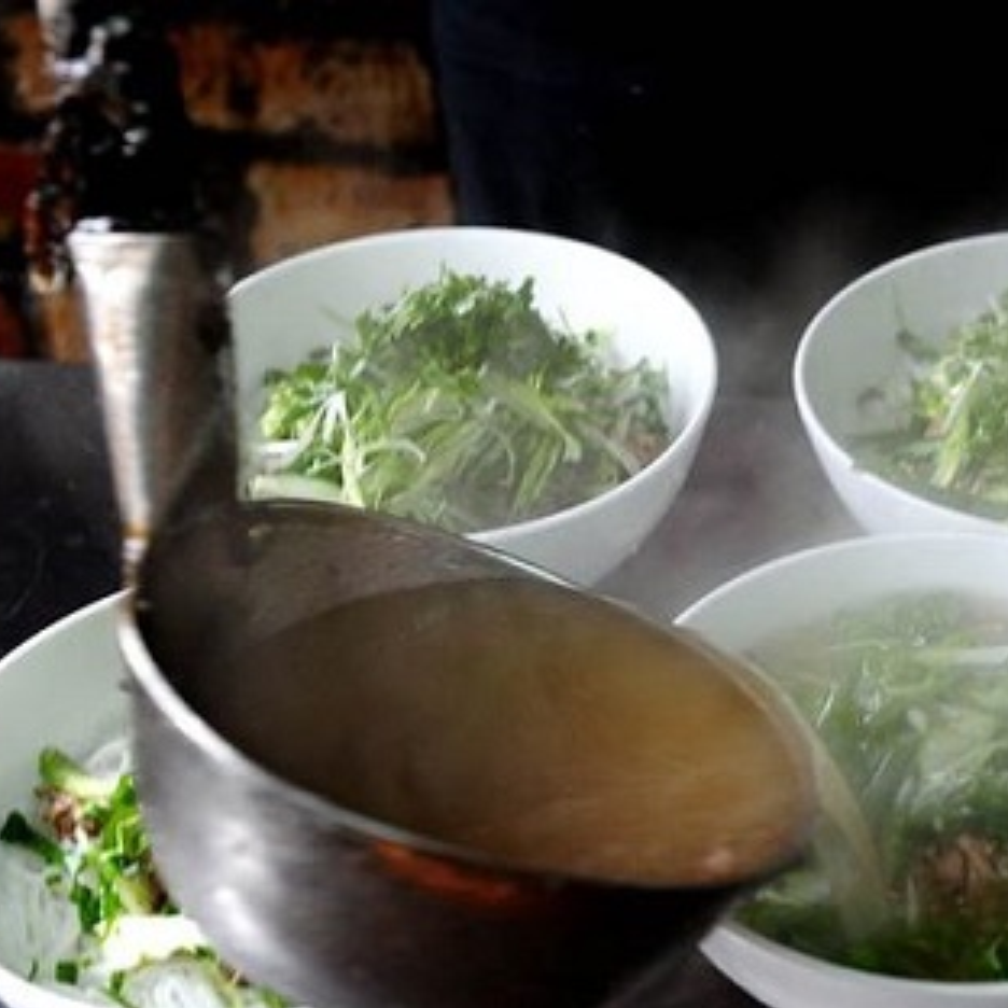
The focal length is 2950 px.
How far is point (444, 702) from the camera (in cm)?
80.2
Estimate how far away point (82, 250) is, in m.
0.72
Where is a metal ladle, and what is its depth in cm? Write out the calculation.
Pixel: (431, 744)
Opposite edges: (69, 247), (663, 970)
Size in the image = √((663 - 69)² + (970 - 247)²) = 936 px
True size ≈ 24.1 cm
Distance = focal length · true size / size in the image = 2950 · 24.1 / 936 = 76.0 cm
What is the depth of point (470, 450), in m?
0.99
